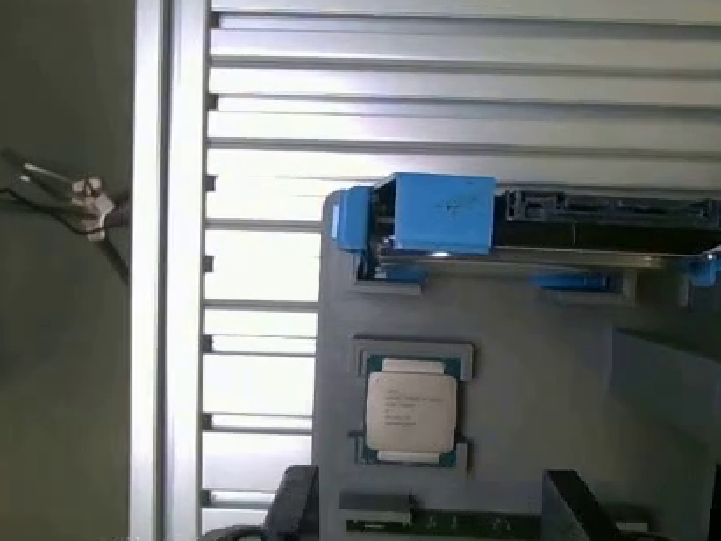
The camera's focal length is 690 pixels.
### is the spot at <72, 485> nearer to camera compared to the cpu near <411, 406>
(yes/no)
No.

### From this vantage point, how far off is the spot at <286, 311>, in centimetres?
Roughly 34.4 cm from the viewpoint.

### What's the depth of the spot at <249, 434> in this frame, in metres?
It's 0.347 m away.

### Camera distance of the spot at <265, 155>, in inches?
The depth is 13.6 in.

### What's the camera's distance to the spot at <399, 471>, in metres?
0.333 m.

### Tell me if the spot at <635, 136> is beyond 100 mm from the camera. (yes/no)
Yes.

